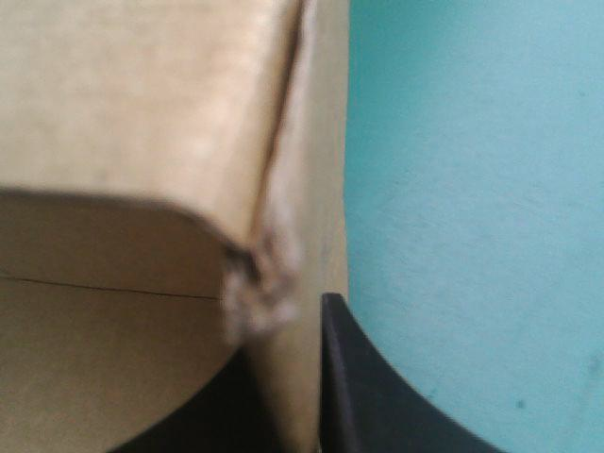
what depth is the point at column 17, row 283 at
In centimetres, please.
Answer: 21.8 centimetres
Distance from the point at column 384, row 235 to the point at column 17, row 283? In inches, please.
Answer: 7.0 inches
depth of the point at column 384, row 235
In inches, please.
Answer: 9.6 inches
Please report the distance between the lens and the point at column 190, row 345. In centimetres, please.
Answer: 20.9 centimetres
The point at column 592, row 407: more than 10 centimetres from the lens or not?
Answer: yes
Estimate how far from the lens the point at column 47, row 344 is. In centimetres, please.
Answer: 21.3 centimetres
